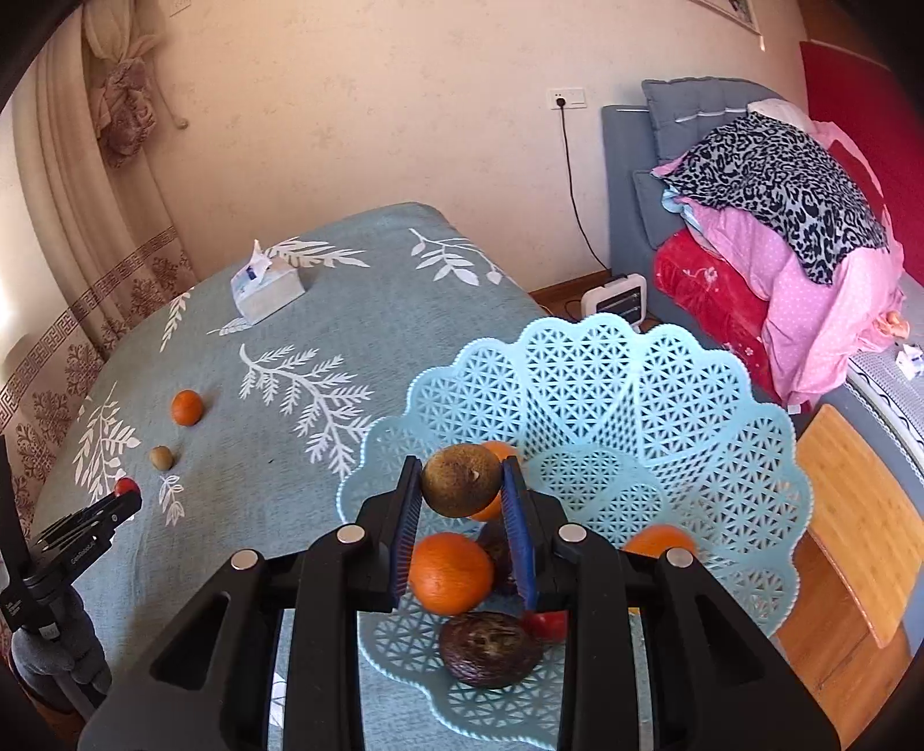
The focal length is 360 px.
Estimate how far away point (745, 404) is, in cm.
13.3
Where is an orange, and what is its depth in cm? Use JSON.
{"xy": [451, 571], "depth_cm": 12.7}
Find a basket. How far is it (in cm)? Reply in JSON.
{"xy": [751, 462], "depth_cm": 12.3}
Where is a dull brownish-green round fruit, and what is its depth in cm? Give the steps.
Location: (460, 479)
Edge pixels: (461, 443), (461, 517)
Span in pixels = 517 − 443 = 74 px
True span ≈ 2.5 cm
Distance = focal length × true span / span in pixels = 360 × 2.5 / 74 = 12.2 cm
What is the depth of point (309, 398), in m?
0.300
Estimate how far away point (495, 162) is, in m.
1.147
